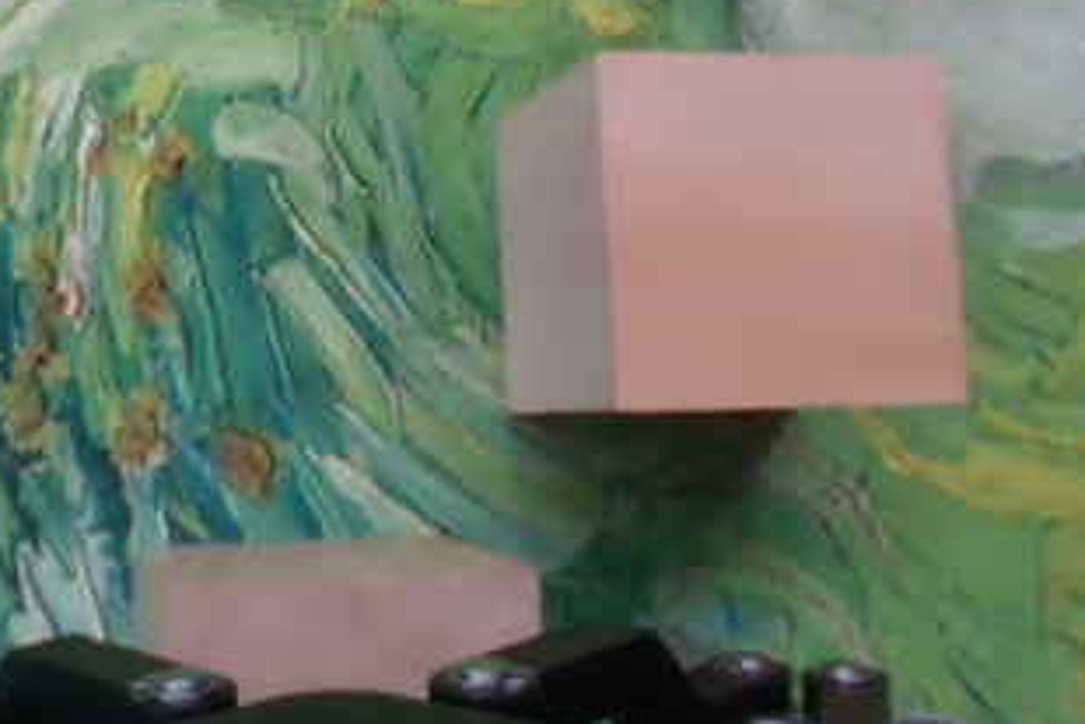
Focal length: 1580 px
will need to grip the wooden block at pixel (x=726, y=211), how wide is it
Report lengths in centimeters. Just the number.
7.9
